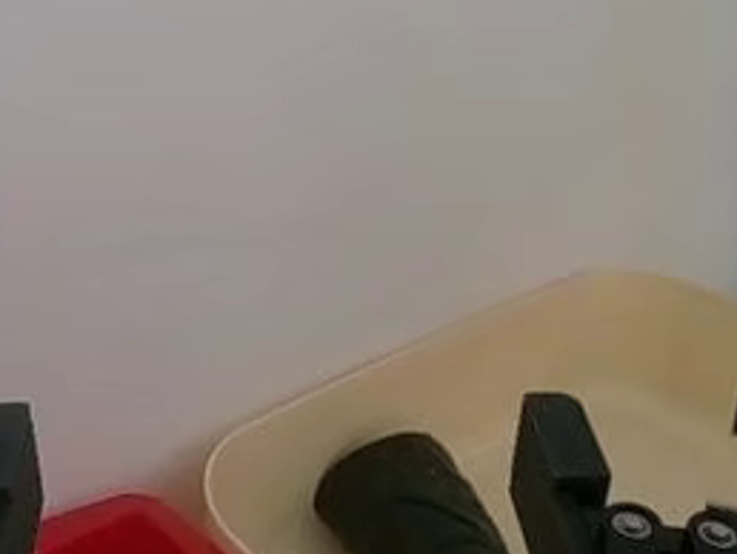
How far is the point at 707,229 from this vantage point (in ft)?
2.346

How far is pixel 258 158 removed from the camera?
400 mm

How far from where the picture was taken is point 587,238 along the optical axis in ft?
1.987

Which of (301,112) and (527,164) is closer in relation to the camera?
(301,112)

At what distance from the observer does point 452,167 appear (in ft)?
1.605

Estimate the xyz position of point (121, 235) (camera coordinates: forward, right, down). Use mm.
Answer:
(367, -82, -14)

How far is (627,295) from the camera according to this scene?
2.073 ft

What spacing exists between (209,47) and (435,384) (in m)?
0.227

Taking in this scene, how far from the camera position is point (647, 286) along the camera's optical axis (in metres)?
0.632

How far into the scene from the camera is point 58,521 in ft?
1.267

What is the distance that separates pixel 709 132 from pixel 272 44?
0.356 metres

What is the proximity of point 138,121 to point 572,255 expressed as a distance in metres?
0.309

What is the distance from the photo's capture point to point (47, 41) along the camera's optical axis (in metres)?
0.316

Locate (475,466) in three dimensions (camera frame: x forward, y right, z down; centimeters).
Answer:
(56.3, 5.2, 9.4)

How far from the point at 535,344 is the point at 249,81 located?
0.874ft

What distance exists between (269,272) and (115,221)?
3.22 inches

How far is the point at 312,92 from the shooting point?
0.405m

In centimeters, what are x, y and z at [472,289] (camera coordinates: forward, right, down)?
(54.6, 4.8, 0.7)

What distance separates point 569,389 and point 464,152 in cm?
19.5
